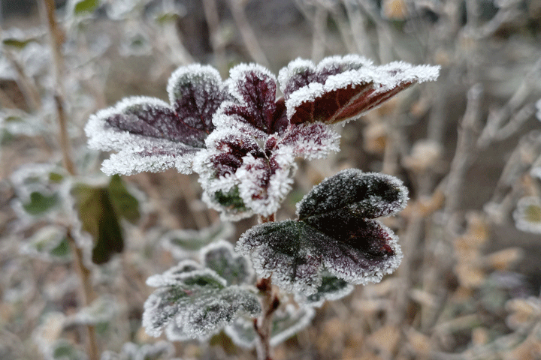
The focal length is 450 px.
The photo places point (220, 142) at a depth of 8.8 cm.
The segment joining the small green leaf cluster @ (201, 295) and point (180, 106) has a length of 4.6 cm.
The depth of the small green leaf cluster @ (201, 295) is 10.8 cm.
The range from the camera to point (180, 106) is 10.8 cm.
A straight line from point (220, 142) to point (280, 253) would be 2.7 cm long.
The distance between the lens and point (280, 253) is 9.5 cm.
